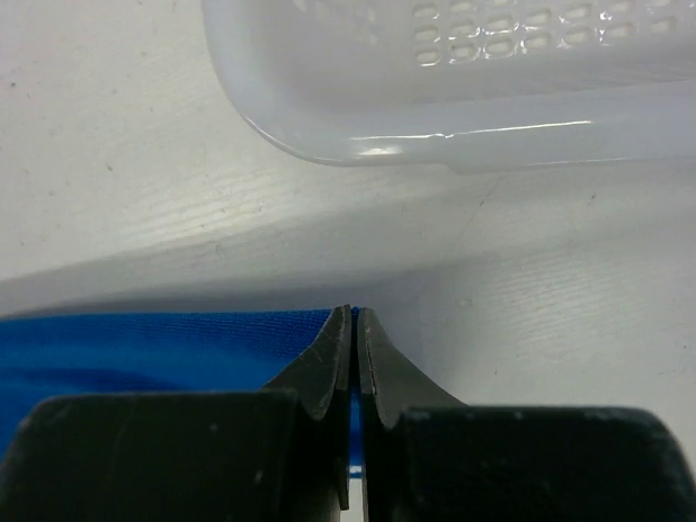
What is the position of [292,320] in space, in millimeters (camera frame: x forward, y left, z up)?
(228, 29, -30)

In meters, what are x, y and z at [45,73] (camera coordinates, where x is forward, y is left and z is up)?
(0.248, 0.168, 0.104)

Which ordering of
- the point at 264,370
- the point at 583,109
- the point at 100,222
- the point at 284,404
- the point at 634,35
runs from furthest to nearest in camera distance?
1. the point at 100,222
2. the point at 264,370
3. the point at 634,35
4. the point at 583,109
5. the point at 284,404

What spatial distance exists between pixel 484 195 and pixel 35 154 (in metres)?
0.253

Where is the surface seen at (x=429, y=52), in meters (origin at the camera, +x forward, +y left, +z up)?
(0.201, -0.037, 0.095)

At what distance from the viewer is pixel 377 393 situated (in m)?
0.078

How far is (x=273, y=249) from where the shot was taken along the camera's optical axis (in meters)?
0.237

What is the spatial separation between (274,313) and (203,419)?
204mm

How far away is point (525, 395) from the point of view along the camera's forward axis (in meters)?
0.220

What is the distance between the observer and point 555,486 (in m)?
0.029

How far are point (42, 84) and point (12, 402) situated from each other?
19.5cm

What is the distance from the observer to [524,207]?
20.5 centimetres

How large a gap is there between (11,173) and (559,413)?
0.324 meters

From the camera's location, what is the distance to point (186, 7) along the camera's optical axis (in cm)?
22.4

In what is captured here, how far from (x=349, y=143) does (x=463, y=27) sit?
4.82 inches

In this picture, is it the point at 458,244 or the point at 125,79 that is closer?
the point at 458,244

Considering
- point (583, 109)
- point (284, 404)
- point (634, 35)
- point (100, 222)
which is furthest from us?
point (100, 222)

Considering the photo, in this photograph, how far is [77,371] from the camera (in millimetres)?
264

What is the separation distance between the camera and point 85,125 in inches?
9.78

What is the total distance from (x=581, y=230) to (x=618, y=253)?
0.066 feet

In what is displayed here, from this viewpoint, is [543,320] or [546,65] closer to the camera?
[546,65]

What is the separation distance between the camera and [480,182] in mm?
207

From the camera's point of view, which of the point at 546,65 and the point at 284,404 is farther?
the point at 546,65
